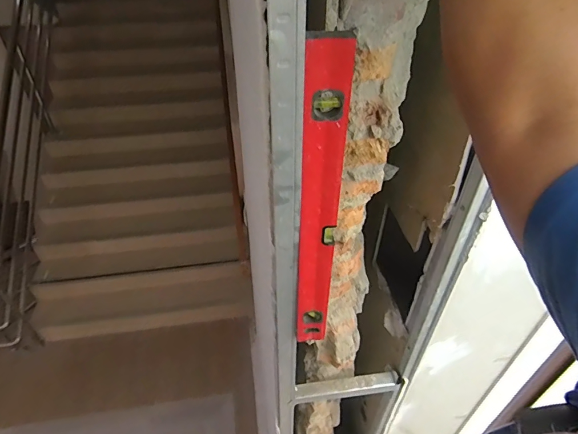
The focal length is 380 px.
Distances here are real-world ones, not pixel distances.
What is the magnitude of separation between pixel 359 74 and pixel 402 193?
14.30 inches

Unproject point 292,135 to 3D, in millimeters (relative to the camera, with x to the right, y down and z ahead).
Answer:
(4, -105, 488)

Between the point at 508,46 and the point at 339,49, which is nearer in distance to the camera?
the point at 508,46

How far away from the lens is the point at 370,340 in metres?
1.055

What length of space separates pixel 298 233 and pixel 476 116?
34.1 centimetres

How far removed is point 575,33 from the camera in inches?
10.66

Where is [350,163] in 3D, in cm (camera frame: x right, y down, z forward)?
(9.9, -8.5, 60.7)

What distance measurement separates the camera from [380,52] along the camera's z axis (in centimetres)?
51.4

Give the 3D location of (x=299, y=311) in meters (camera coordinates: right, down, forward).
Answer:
(0.021, 0.187, 0.751)

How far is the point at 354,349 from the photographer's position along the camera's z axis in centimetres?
97.8

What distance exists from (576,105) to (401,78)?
0.336 meters

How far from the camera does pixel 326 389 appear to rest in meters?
1.028

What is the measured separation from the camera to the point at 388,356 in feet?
3.401

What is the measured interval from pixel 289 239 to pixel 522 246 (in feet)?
1.172

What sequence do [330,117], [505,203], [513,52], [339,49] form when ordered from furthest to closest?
[330,117] > [339,49] > [505,203] > [513,52]

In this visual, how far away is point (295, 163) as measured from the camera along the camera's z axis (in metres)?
0.519

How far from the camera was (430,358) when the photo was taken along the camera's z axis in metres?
0.959

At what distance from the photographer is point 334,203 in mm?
569

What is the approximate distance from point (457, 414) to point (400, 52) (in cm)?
115.8

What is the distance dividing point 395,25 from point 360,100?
0.104 metres

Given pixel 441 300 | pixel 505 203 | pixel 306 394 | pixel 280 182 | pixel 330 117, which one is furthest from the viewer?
pixel 306 394

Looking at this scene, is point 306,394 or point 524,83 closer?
point 524,83
